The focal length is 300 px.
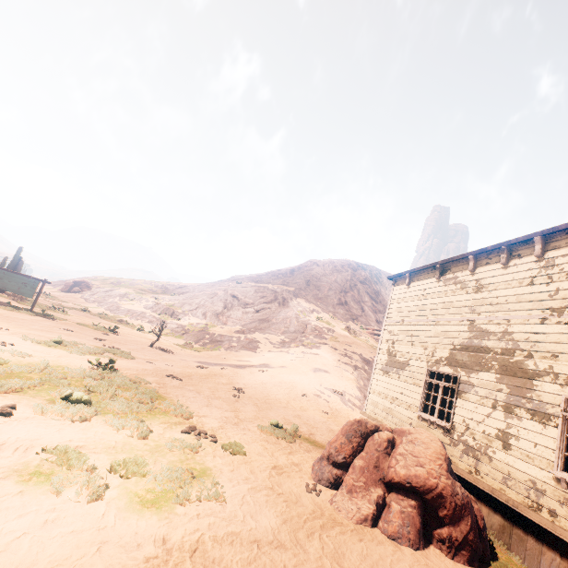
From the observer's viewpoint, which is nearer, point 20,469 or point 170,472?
point 20,469

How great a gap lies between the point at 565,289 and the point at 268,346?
23.7 metres

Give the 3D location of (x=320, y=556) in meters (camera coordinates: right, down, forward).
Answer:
(0.52, 3.90, 4.15)

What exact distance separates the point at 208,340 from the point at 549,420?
26.7 m

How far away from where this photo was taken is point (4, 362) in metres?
7.82

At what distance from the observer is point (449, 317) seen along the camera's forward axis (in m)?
9.60

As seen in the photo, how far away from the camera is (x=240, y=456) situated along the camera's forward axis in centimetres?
673

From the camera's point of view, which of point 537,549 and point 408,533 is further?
point 537,549

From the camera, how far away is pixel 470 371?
8.19 metres

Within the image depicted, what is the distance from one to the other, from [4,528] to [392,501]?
19.6ft

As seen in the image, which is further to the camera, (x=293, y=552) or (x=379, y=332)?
(x=379, y=332)

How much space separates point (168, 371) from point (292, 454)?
7754 mm

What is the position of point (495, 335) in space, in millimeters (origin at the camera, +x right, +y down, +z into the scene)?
(5592, 1380, 7829)

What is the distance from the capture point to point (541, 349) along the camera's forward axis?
6.61 metres

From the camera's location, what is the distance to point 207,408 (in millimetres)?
9854

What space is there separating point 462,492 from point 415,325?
622 centimetres

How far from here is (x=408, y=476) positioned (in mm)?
5744

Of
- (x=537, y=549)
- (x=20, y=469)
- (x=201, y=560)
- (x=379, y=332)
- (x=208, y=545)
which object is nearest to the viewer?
(x=201, y=560)

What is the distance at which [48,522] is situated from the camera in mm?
3340

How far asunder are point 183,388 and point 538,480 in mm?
10530

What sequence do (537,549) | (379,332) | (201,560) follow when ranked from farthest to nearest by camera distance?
1. (379,332)
2. (537,549)
3. (201,560)

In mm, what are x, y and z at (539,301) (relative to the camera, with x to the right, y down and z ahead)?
(6053, 449, 7026)

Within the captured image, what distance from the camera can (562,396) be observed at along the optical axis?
5908mm
